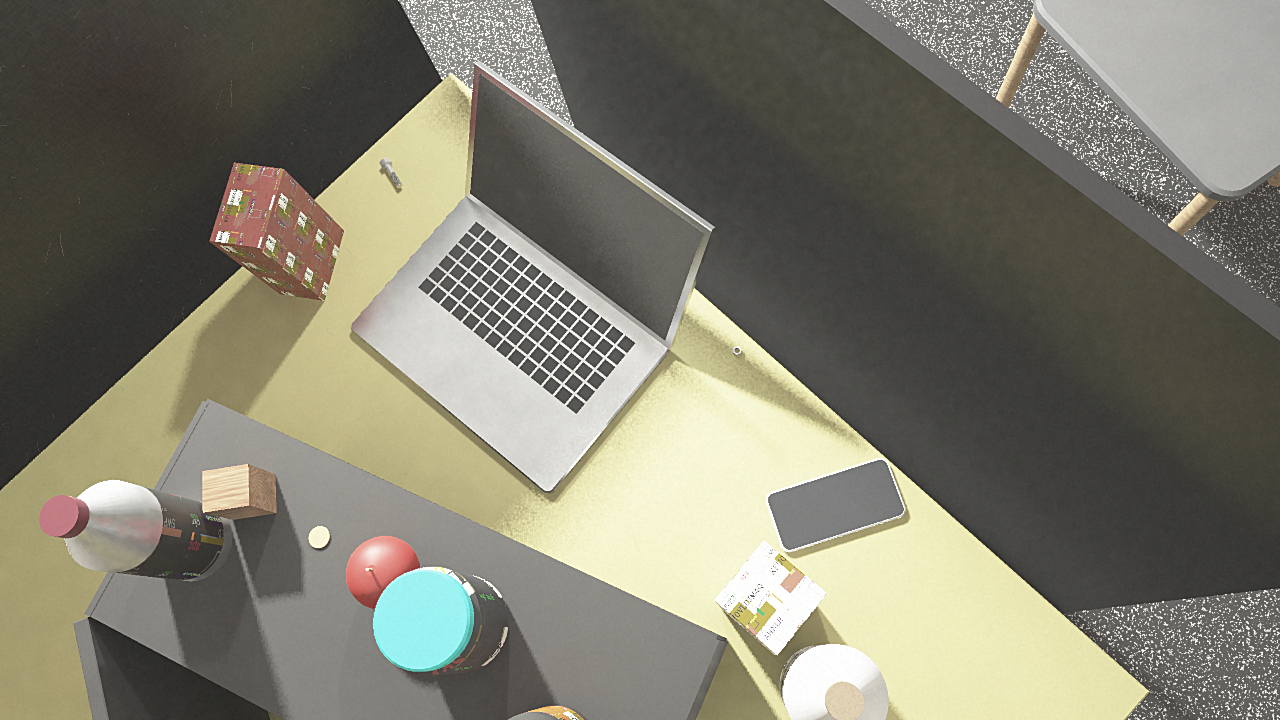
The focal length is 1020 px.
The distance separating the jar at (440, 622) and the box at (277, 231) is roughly 0.59 meters.
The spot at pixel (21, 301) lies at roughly 1.20 meters from the camera.
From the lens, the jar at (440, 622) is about 0.75 meters away.
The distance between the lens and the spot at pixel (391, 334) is 1.26 meters.
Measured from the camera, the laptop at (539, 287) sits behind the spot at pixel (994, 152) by 0.44 meters.
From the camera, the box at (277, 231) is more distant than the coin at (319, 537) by 0.25 meters.
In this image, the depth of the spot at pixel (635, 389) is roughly 1.21 meters.
